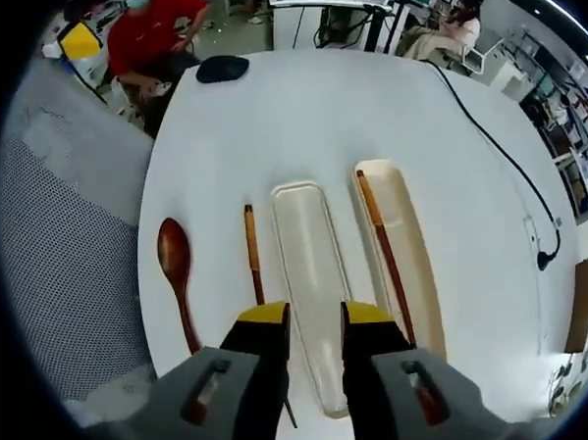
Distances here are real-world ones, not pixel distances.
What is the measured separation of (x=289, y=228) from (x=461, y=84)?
1.921 ft

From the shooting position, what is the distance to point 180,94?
10.96 inches

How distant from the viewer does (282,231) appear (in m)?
0.193

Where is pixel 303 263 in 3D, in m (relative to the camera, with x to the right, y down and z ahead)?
(0.008, 0.039, 0.183)

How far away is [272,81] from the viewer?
0.276m

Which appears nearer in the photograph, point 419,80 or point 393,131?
point 393,131

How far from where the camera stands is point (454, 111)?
270 millimetres

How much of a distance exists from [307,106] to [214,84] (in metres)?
0.176

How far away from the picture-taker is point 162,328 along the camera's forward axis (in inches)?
6.27

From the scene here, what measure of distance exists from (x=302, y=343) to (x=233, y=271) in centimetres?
8.9

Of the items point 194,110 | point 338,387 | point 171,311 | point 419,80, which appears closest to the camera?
point 338,387

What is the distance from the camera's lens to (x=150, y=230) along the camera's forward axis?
7.66 inches

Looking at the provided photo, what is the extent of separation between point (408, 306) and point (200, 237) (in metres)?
0.210

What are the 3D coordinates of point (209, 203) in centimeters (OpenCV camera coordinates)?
(-8.8, -1.7, 20.5)

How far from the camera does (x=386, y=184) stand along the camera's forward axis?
0.200 meters

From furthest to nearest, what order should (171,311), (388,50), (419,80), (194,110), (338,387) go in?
(388,50) > (419,80) > (194,110) > (171,311) > (338,387)

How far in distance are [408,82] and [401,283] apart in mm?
367

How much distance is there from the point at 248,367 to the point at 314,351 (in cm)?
12.2

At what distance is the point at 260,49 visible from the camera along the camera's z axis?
168.7 centimetres

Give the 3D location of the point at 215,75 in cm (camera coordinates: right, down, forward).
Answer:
(-13.9, -24.0, 27.2)

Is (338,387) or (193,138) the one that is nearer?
(338,387)

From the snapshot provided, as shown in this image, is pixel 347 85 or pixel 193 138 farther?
pixel 347 85

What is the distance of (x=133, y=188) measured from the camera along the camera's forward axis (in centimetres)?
21.3
